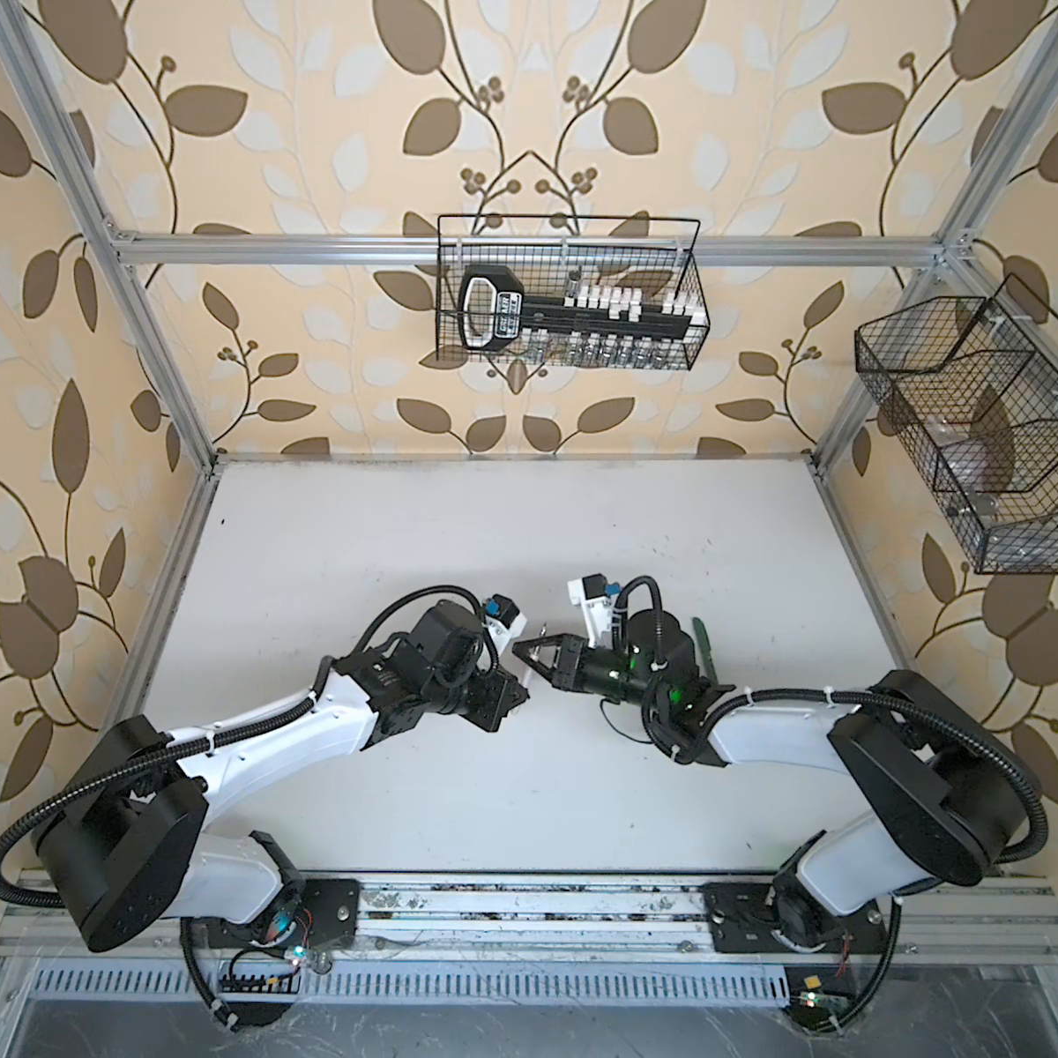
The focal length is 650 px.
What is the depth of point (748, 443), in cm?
123.9
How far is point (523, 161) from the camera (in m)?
0.853
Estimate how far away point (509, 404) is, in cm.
116.3
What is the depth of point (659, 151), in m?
0.845
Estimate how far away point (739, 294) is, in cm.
99.9
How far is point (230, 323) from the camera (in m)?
1.048
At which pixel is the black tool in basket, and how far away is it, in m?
(495, 314), 0.854 m
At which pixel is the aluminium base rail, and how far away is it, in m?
(425, 941), 0.738 m
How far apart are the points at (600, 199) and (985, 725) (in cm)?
88.2
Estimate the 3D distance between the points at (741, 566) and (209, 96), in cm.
101.1
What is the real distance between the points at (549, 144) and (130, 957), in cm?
109.7
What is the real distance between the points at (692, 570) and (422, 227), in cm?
67.5
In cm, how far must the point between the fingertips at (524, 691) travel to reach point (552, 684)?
7.0
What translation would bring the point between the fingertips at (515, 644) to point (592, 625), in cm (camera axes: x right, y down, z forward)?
9.0, -3.4, -5.6
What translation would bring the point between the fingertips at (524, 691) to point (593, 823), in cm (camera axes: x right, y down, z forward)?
8.7, 16.5, -0.5
